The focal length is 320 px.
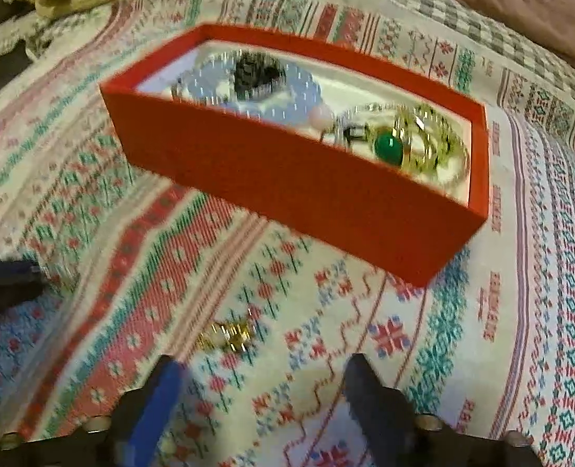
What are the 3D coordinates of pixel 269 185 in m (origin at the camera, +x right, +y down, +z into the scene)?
(-0.007, -0.020, 0.135)

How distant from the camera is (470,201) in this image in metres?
0.11

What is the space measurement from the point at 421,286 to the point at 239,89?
0.13 m

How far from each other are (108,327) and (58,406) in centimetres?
4.4

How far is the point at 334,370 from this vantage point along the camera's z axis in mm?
118

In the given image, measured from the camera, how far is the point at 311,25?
28.8cm

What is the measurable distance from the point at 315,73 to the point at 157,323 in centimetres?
15.3

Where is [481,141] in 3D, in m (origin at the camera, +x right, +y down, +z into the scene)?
(0.092, -0.046, 0.128)

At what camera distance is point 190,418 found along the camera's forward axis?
0.343 feet

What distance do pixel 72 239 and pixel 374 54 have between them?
30.3 cm

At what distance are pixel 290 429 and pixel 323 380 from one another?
0.076ft

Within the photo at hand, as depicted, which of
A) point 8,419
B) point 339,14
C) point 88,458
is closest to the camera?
point 88,458

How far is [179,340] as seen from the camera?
121 mm

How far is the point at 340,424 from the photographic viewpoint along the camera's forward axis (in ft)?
0.35

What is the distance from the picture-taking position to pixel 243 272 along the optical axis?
0.14 m

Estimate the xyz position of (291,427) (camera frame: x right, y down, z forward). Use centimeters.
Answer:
(0.3, 7.2, 10.5)

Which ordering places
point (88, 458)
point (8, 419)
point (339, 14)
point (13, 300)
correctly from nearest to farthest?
point (88, 458)
point (8, 419)
point (13, 300)
point (339, 14)

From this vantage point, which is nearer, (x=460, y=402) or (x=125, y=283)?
(x=460, y=402)

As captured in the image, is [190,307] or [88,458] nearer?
[88,458]

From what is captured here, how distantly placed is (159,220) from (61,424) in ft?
0.35

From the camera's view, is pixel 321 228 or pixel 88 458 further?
pixel 321 228

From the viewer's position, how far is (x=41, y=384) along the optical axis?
10.1 centimetres

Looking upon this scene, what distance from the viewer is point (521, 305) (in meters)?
0.13
